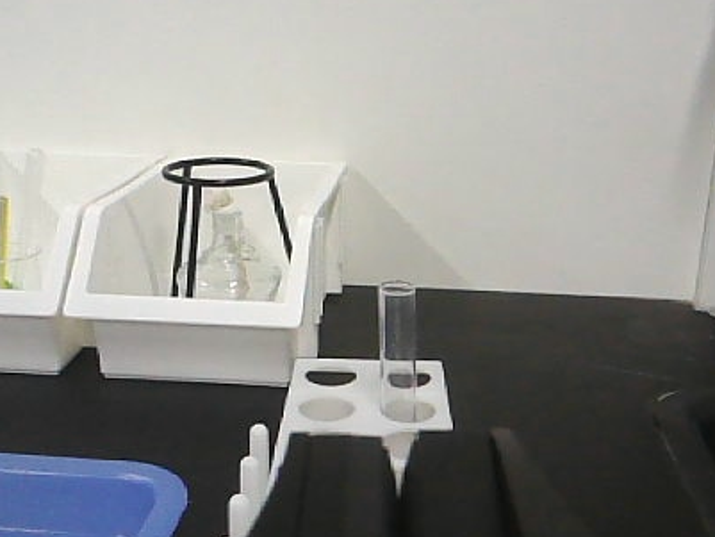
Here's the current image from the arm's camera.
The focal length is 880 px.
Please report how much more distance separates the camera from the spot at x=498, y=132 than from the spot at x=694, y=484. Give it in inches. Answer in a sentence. Along the optical axis, the spot at x=498, y=132 is offset behind the spot at x=694, y=484 by 10.0 in.
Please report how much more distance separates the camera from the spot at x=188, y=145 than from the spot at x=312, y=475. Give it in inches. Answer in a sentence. Along the optical axis, the spot at x=188, y=145 is offset behind the spot at x=312, y=475 by 26.6 in.
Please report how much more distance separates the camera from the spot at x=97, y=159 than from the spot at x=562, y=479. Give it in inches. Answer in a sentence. Along the optical axis, the spot at x=97, y=159 is offset behind the spot at x=562, y=479 by 11.2 in.
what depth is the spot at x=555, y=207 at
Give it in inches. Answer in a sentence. The spot at x=555, y=207 sits 29.9 in from the camera.
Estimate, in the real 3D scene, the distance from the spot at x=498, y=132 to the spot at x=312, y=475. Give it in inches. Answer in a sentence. distance from the spot at x=498, y=132 to the spot at x=312, y=475 is roughly 26.4 in
